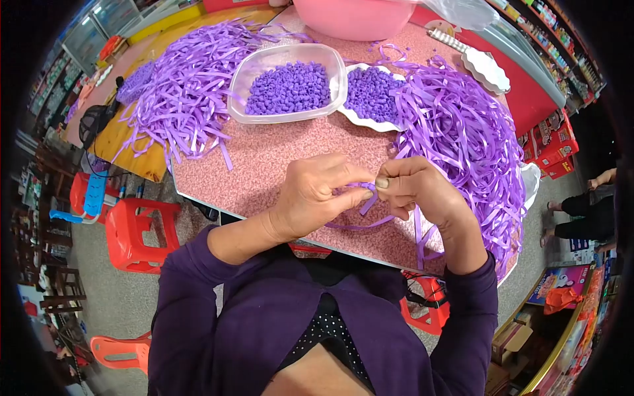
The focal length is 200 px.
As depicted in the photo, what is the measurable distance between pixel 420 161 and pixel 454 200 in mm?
64

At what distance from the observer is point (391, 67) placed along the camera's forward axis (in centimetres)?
39.3

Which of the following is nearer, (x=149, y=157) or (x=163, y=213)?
(x=149, y=157)

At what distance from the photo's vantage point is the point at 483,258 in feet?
0.715

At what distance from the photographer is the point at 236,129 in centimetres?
35.8

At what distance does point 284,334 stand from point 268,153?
0.289 m

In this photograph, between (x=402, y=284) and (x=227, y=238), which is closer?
(x=227, y=238)

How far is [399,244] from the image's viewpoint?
1.042 ft

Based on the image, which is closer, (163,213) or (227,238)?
(227,238)

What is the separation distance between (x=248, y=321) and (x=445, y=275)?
12.09 inches

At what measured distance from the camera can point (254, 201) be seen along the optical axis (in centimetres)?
33.3

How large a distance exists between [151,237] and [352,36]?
1425 mm

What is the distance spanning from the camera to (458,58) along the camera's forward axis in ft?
1.358

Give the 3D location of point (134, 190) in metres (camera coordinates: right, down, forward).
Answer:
(-1.300, -0.110, 0.971)

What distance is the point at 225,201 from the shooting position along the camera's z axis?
0.330m

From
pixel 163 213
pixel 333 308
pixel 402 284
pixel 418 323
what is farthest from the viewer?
pixel 163 213

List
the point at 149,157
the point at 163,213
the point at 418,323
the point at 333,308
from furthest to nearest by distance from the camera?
the point at 163,213 → the point at 418,323 → the point at 149,157 → the point at 333,308

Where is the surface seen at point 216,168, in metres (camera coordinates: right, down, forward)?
(-0.194, -0.070, 0.343)

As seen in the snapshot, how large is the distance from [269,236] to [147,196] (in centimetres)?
130.0

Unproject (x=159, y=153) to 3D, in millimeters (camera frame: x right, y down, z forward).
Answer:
(-365, -120, 345)

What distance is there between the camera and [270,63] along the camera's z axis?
0.388 meters

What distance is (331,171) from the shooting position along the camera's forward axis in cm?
21.0

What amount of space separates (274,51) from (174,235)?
0.978 metres
